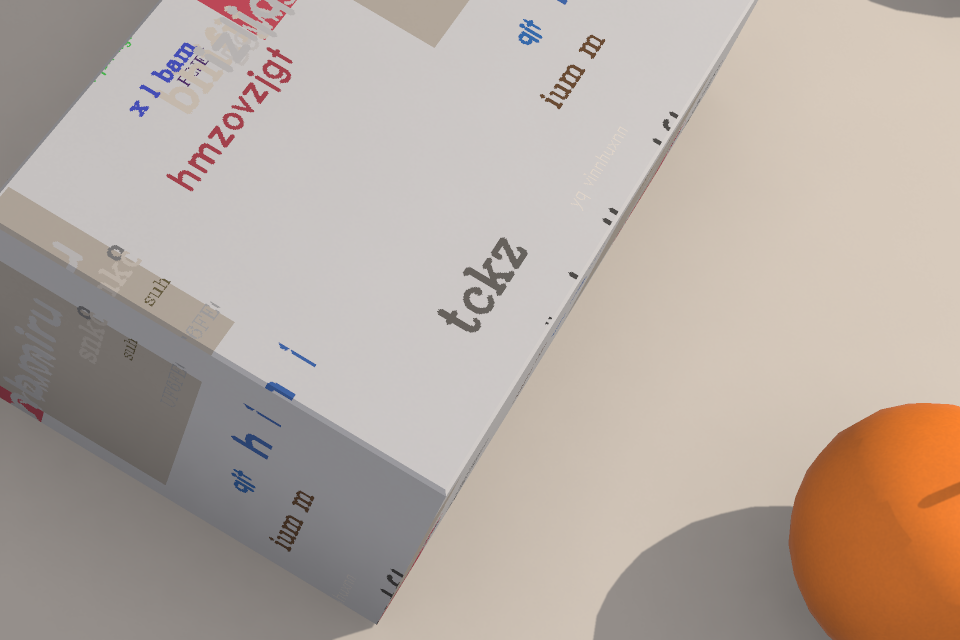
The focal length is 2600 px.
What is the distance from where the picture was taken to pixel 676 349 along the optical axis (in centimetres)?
62.2

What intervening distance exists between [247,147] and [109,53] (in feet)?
0.307

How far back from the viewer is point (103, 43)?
0.625 m

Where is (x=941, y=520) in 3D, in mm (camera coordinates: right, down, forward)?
(97, 42, 548)

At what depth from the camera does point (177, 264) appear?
0.524 meters

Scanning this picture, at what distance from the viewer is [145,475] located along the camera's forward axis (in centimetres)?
56.0

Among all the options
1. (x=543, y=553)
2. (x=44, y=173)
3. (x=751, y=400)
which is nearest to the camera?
(x=44, y=173)

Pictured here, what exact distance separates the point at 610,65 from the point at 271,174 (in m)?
0.088

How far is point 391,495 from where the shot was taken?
521 mm

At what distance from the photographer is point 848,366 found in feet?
2.078

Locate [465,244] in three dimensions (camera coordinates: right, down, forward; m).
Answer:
(-0.003, -0.016, 0.546)

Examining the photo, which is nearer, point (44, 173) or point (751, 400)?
point (44, 173)

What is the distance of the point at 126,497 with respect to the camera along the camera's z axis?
1.841ft

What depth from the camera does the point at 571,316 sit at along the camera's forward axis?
2.031 feet

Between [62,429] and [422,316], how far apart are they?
8.7 cm

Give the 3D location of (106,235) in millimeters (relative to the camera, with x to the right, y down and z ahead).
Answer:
(-75, -17, 523)

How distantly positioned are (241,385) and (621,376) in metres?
0.125

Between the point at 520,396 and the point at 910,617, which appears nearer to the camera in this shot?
the point at 910,617

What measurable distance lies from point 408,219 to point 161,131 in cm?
5.5

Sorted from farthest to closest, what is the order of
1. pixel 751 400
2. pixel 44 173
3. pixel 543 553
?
pixel 751 400
pixel 543 553
pixel 44 173

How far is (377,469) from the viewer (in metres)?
0.517

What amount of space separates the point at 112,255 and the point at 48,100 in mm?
103

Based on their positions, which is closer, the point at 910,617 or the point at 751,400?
the point at 910,617
